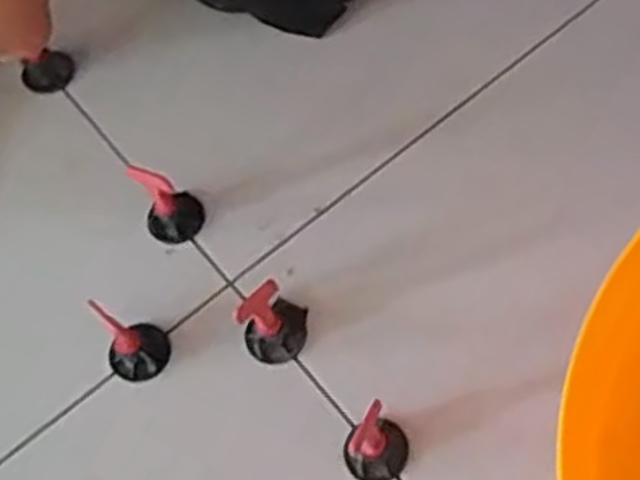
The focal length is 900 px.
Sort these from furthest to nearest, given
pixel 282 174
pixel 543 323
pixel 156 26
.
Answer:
pixel 156 26
pixel 282 174
pixel 543 323

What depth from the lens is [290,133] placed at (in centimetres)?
53.1

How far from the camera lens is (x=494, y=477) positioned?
423 mm

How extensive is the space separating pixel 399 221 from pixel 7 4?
0.743ft

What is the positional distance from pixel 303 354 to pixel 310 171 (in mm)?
107

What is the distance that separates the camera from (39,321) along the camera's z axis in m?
0.50

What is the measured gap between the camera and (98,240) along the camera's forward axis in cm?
51.6

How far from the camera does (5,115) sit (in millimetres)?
564

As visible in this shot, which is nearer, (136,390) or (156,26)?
(136,390)

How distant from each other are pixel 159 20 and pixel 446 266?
250 mm

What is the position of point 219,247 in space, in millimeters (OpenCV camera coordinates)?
(-54, 4, 505)

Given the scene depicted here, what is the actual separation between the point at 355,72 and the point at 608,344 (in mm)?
314

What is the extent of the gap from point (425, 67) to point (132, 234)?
0.19m

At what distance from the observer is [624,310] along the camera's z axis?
0.873 feet

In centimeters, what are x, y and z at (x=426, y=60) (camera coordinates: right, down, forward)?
(6.4, -10.7, 53.3)

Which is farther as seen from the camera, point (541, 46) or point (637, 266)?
point (541, 46)

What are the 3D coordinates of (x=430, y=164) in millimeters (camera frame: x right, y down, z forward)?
(62, -43, 508)

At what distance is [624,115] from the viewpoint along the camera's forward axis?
50.9 cm

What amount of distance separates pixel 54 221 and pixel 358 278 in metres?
0.17

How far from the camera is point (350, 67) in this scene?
542mm

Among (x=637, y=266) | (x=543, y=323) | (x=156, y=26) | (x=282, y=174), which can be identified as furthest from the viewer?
(x=156, y=26)

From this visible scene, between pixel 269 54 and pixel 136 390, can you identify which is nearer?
pixel 136 390

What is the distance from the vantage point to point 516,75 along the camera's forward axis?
0.53 meters
